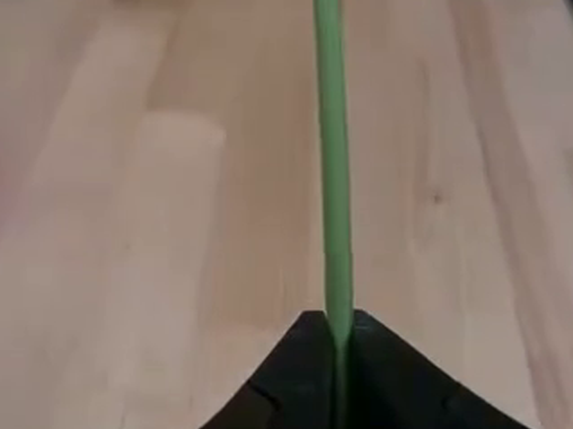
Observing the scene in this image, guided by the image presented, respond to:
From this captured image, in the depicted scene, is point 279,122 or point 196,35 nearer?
point 279,122

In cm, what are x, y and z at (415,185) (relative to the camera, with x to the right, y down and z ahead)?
(6.8, -1.5, 31.1)

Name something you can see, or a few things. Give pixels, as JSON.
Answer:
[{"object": "green stem", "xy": [329, 178]}]

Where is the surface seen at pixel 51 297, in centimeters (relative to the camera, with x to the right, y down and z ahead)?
(-10.2, 3.6, 24.6)

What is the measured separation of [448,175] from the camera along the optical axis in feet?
1.043

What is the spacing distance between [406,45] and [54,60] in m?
0.226

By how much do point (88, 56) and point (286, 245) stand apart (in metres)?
0.182

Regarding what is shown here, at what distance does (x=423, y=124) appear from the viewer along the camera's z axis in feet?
1.128

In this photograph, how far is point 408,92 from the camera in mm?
362

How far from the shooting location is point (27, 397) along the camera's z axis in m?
0.217

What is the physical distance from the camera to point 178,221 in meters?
0.280

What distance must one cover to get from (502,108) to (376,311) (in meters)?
0.174

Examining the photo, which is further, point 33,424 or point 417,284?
point 417,284

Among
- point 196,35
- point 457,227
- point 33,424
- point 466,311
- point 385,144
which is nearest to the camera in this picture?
point 33,424

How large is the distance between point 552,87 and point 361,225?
0.598 ft

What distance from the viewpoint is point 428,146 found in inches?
13.05

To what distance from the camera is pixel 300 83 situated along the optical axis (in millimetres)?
357

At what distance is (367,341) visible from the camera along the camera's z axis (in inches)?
3.47
